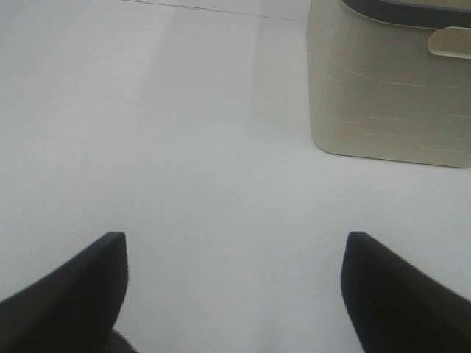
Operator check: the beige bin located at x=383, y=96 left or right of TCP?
Right
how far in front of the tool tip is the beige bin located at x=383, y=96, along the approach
About 0.284 m
